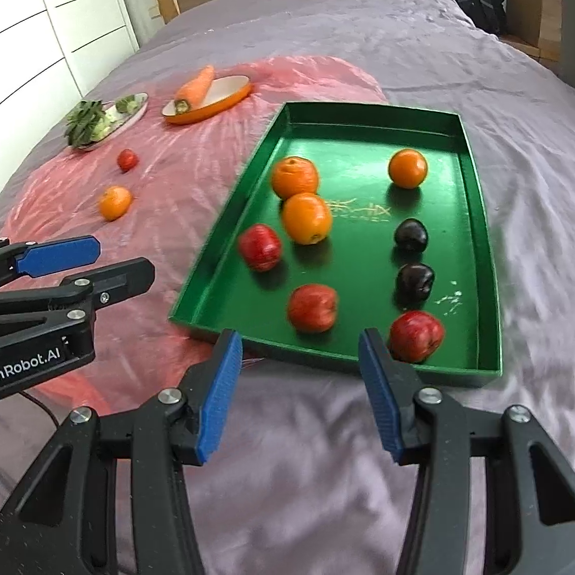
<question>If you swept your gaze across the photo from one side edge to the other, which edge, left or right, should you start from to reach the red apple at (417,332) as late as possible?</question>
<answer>left</answer>
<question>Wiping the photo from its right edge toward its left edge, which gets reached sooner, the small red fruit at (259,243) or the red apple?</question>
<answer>the red apple</answer>
